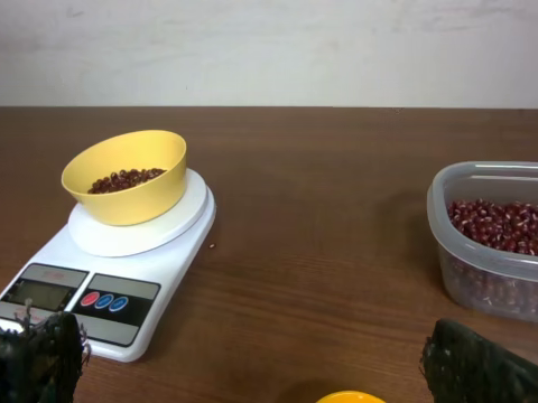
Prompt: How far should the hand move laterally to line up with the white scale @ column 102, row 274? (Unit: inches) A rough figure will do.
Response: Approximately 5 in to the left.

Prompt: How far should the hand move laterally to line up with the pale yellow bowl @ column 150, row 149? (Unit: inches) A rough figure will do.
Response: Approximately 5 in to the left.

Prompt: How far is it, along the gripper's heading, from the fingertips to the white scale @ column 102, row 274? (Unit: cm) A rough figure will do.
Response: 19 cm from the fingertips.

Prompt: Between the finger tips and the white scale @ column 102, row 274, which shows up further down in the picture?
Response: The finger tips are further down in the picture.

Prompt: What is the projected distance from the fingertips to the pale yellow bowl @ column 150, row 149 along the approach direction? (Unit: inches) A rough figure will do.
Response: Roughly 12 in ahead of the tips.

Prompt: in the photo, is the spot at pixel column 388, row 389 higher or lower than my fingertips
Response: In the photo, the spot at pixel column 388, row 389 appears lower than the fingertips.

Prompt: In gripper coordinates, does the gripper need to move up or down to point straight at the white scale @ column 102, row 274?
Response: Move down.

